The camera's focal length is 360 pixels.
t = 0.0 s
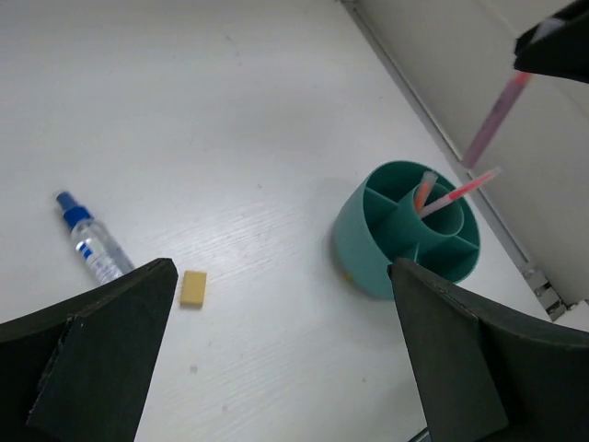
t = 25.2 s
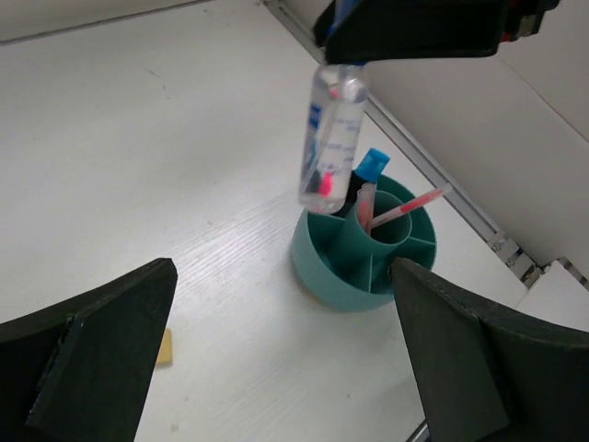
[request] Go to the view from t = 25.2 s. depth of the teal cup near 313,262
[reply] 36.2 cm
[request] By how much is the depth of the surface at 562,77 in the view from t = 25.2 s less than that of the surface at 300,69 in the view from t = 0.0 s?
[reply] 10.0 cm
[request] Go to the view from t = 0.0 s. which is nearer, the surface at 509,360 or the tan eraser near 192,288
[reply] the surface at 509,360
